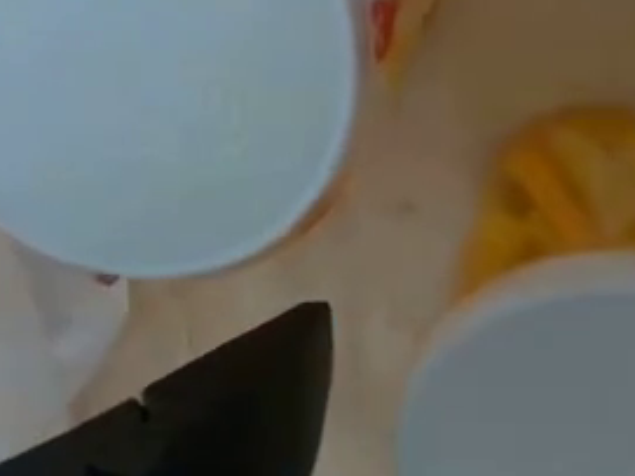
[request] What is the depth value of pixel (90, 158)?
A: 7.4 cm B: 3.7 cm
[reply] A: 7.4 cm
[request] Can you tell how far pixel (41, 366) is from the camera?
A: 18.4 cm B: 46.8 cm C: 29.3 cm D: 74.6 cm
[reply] A: 18.4 cm
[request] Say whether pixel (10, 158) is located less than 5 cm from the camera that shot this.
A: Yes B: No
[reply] B: No
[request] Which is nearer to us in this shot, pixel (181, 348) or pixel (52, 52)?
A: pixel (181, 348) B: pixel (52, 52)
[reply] B: pixel (52, 52)
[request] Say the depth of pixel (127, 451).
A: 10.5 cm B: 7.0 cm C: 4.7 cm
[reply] B: 7.0 cm
